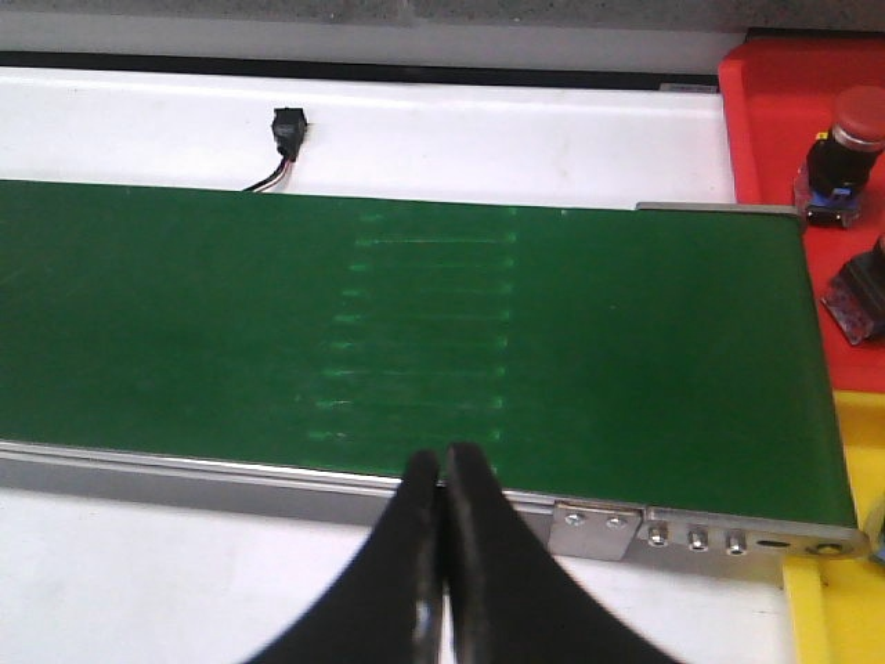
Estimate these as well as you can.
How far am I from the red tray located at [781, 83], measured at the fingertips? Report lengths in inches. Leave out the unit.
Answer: 18
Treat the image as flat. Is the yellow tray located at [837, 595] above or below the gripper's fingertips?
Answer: Below.
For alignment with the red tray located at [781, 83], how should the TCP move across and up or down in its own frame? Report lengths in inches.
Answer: right 9 and up 2
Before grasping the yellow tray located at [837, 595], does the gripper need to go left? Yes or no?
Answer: No.
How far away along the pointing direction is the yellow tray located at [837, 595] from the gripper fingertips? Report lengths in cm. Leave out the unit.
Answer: 14
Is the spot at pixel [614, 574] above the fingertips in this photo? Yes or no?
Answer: No.
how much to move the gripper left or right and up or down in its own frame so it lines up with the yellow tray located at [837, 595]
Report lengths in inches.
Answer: right 7 and down 6
